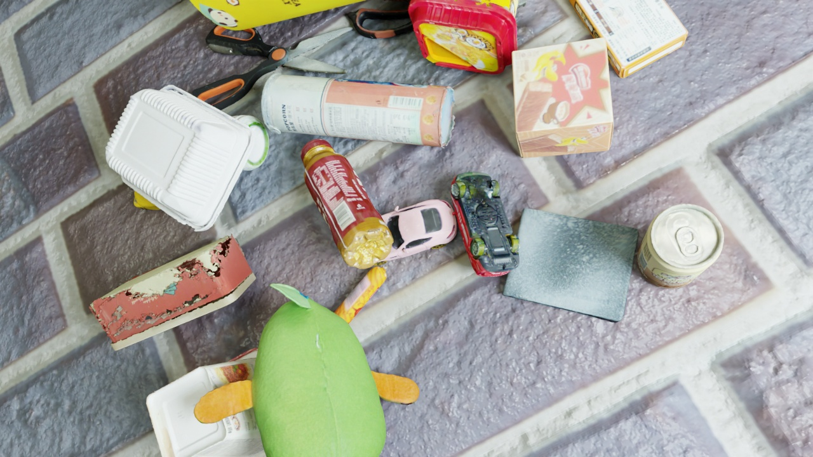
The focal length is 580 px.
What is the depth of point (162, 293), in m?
0.637
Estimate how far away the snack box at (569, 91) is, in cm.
61.0
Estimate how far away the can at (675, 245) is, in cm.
52.7
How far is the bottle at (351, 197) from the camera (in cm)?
65.3
